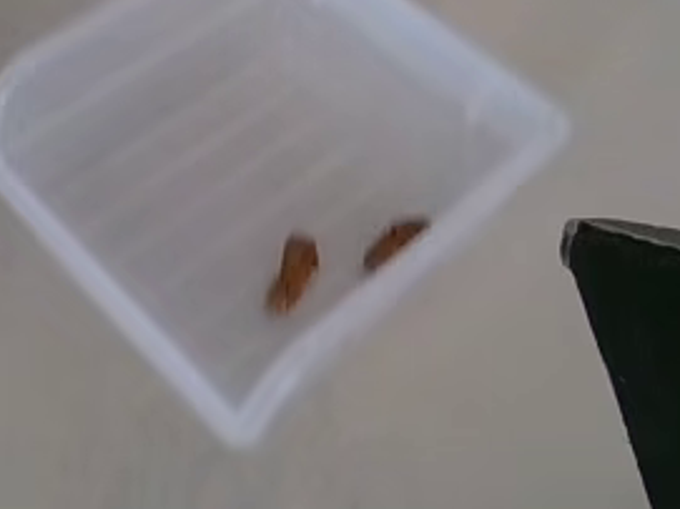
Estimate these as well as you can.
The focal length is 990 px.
Point x=144, y=18 has a depth from the camera of 11.3 inches.
The real-world distance between point x=319, y=309 and point x=304, y=94 is approximately 2.7 inches.
Point x=528, y=86 is at a depth of 11.6 inches.
Looking through the camera, point x=257, y=189 is about 10.4 inches away.
The depth of point x=319, y=309 is 9.8 inches.
